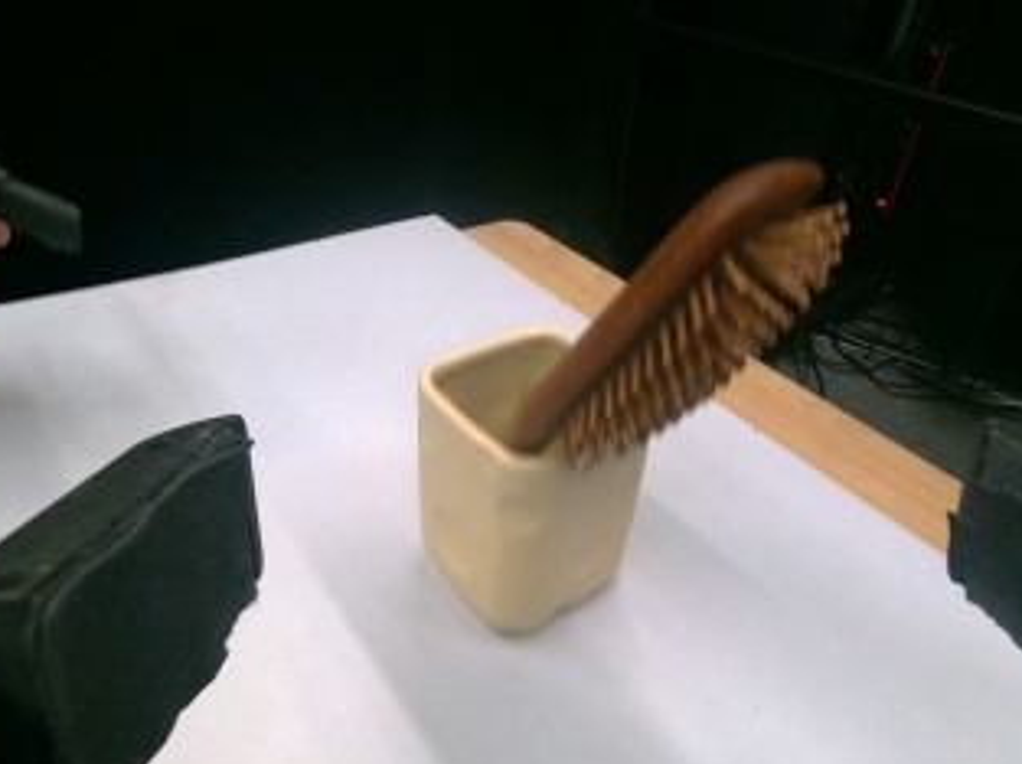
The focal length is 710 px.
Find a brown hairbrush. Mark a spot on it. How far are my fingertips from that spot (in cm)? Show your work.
Where the fingertips would meet: pixel (596, 432), depth ≈ 11.2 cm
Brown hairbrush: pixel (723, 285), depth ≈ 20.3 cm
Forward = object depth - fingertip depth = 20.3 - 11.2 = 9.1 cm
Right of the fingertips ≈ 4.3 cm
Down from the fingertips ≈ -3.7 cm
Total distance = √(forward² + right² + down²) = √(9.1² + 4.3² + (-3.7)²) = 10.7 cm
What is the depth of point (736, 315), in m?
0.204
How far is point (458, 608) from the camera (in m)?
0.338
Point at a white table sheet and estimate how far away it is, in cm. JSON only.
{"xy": [785, 654], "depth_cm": 33.1}
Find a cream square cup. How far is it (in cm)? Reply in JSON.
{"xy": [524, 514], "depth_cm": 27.7}
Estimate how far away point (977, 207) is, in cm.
152.4
